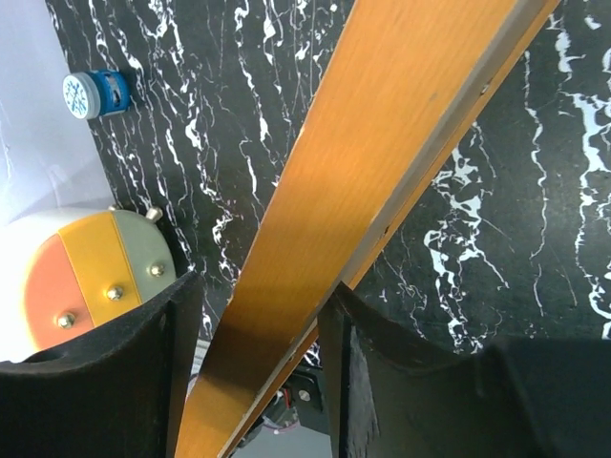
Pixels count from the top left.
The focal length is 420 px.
Distance of pixel (102,329) from the lens? Report lengths in cm. Use a full sentence.
=> Pixel (102,329) appears at a camera distance of 9.0 cm.
Distance of pixel (426,303) from the lens? Report lengths in cm. Use a full sentence.
=> Pixel (426,303) appears at a camera distance of 46.6 cm.
Distance of pixel (8,198) from the lens? Report lengths in cm. Use a full sentence.
=> Pixel (8,198) appears at a camera distance of 62.2 cm.
Distance of pixel (540,261) from the lens? Report lengths in cm. Use a full sentence.
=> Pixel (540,261) appears at a camera distance of 38.6 cm.
Distance of pixel (139,407) from the lens? Report lengths in cm. Use a full sentence.
=> Pixel (139,407) appears at a camera distance of 7.9 cm.
Distance of pixel (69,316) from the lens? Report lengths in cm. Use a full sentence.
=> Pixel (69,316) appears at a camera distance of 52.6 cm.
